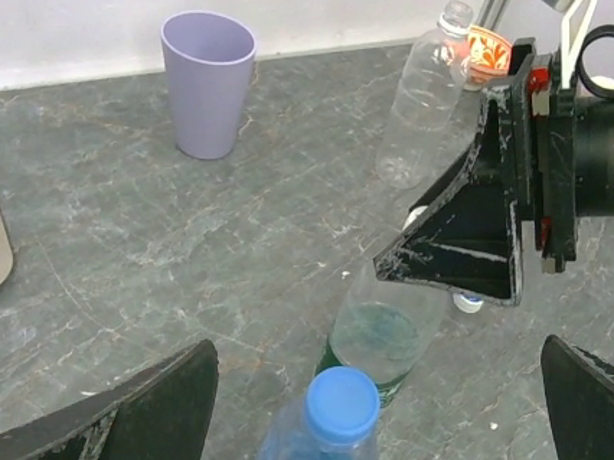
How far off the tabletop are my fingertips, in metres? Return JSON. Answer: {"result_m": 0.311}
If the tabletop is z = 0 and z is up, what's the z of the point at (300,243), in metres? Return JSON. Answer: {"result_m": 0.000}
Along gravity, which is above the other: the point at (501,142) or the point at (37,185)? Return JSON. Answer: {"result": "point at (501,142)"}
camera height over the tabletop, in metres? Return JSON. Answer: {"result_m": 0.436}
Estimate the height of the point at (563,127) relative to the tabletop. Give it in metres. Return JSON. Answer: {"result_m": 0.319}
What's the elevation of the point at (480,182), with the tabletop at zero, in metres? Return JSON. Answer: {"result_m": 0.284}
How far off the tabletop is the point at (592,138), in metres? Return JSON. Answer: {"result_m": 0.313}
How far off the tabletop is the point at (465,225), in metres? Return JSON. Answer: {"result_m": 0.259}
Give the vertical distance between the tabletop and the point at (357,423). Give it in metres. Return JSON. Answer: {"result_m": 0.220}
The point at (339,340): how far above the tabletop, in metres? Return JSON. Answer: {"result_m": 0.120}
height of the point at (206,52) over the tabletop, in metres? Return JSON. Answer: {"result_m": 0.090}
